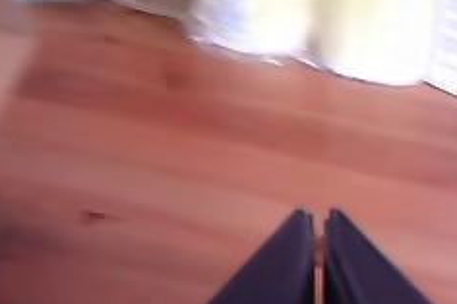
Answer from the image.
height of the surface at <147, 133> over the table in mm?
0mm
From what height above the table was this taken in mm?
388mm
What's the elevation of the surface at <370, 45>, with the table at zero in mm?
31mm
